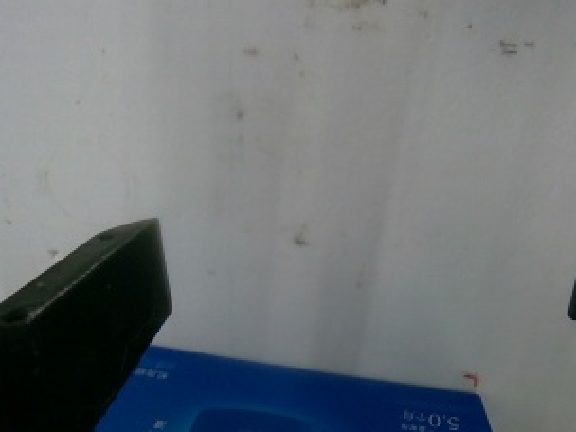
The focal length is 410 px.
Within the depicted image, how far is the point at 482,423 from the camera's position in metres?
0.218

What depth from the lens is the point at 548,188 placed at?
0.659 feet

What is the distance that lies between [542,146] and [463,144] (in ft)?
0.130

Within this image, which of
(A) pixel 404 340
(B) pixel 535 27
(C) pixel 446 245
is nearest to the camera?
(B) pixel 535 27

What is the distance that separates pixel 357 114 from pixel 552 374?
19.2 centimetres

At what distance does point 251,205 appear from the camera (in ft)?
0.770

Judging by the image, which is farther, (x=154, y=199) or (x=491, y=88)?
(x=154, y=199)

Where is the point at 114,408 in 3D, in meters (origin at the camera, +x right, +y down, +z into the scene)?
(-0.090, 0.100, 0.222)

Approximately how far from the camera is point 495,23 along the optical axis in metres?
0.186

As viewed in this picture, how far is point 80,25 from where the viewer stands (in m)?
0.224

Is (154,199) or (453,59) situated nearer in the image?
(453,59)

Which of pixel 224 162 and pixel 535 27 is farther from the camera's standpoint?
pixel 224 162

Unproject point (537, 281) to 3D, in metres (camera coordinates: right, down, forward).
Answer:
(0.139, 0.036, 0.216)

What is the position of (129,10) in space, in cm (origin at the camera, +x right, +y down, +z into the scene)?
(-8.0, -10.4, 21.7)

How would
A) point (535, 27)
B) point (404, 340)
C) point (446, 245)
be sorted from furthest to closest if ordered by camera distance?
1. point (404, 340)
2. point (446, 245)
3. point (535, 27)

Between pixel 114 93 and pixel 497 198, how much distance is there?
21.2 centimetres

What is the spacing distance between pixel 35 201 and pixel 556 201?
297 mm

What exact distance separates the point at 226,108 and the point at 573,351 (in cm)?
24.0

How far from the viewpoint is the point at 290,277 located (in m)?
0.243

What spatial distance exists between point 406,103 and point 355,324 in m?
0.130

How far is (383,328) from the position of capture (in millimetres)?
241

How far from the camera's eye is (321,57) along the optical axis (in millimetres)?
205

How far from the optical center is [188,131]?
0.753 ft
